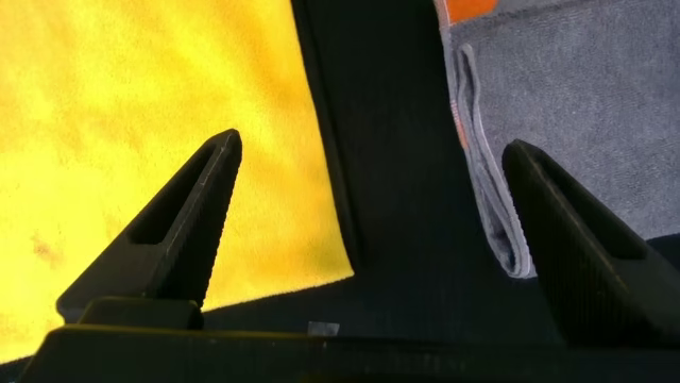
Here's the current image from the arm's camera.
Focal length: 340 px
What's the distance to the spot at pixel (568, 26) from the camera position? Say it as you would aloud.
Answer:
Twenty-one centimetres
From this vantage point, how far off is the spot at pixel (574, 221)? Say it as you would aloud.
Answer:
Nine centimetres
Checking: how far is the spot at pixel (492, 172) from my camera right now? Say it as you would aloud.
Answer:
Twenty-one centimetres
